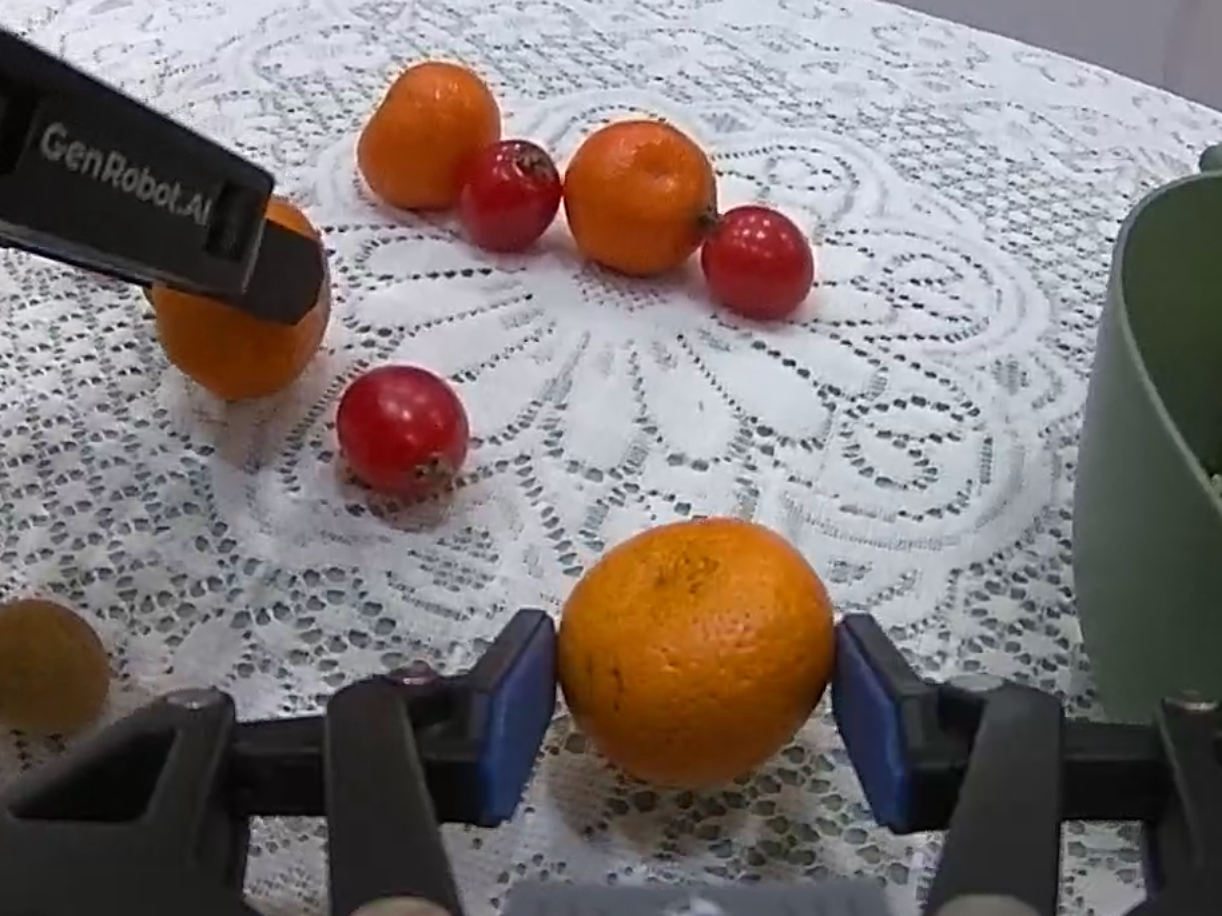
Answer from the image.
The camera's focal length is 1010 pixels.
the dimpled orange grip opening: 0.040 m.
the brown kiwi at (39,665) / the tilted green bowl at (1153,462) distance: 0.190 m.
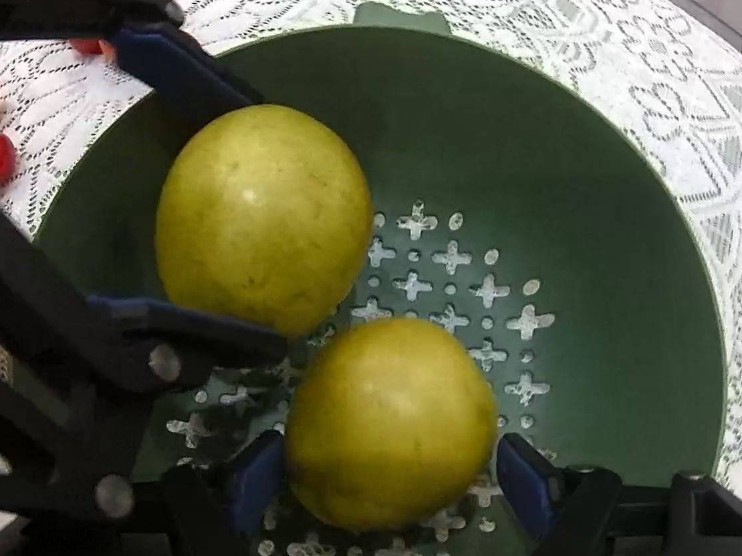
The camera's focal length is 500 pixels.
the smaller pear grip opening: 0.055 m.
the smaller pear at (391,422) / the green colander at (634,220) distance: 0.099 m.
